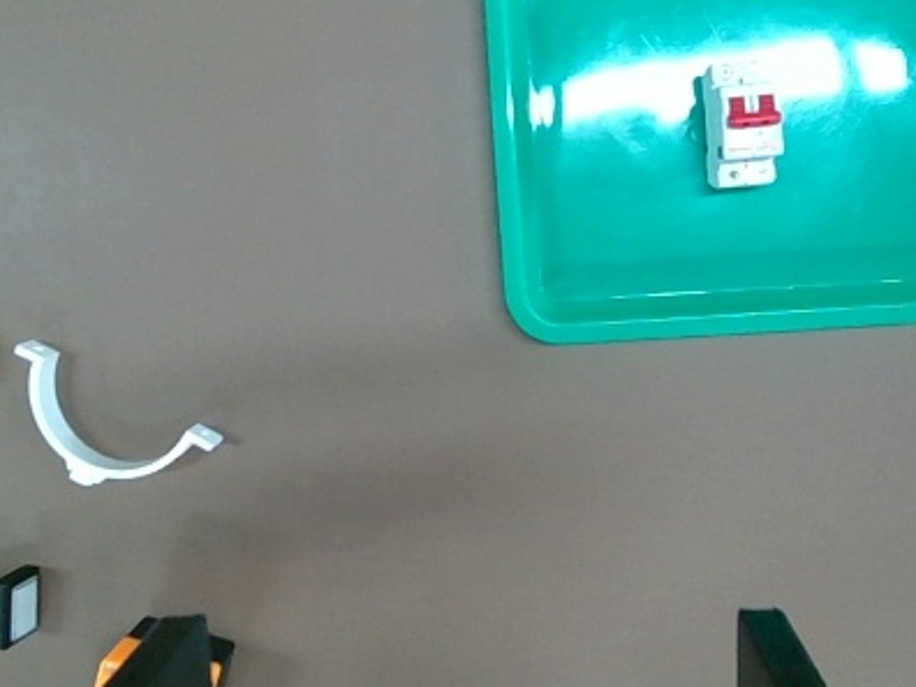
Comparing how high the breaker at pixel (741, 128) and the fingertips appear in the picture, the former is higher.
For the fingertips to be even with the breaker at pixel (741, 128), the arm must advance 39.1 cm.
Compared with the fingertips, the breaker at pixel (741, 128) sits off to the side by 14.0 cm to the right.
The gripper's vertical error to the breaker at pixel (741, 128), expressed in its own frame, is 12.0 cm up.
